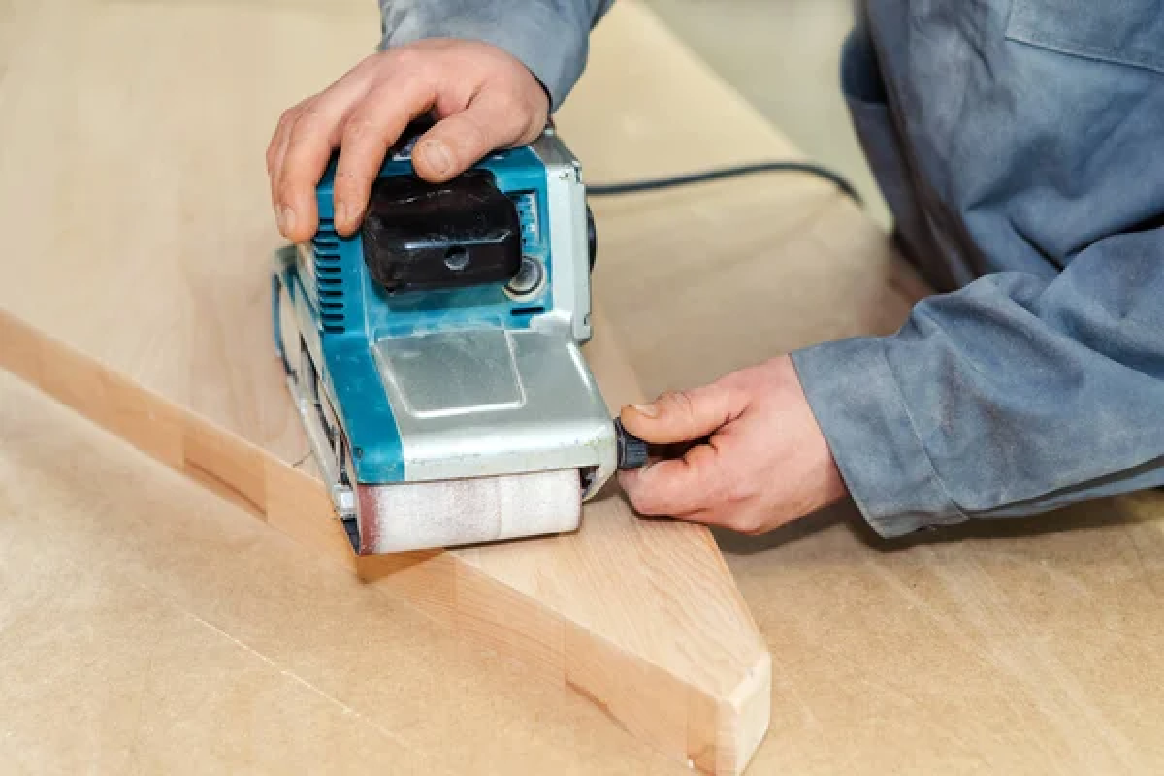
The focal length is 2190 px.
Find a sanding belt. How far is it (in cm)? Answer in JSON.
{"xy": [468, 511], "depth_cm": 105.2}
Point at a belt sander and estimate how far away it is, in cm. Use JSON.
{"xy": [451, 354], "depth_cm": 109.7}
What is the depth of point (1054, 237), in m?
1.190
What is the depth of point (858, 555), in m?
1.162
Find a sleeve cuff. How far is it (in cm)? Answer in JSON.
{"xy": [873, 437], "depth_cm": 109.9}
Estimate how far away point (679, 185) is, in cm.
156.7
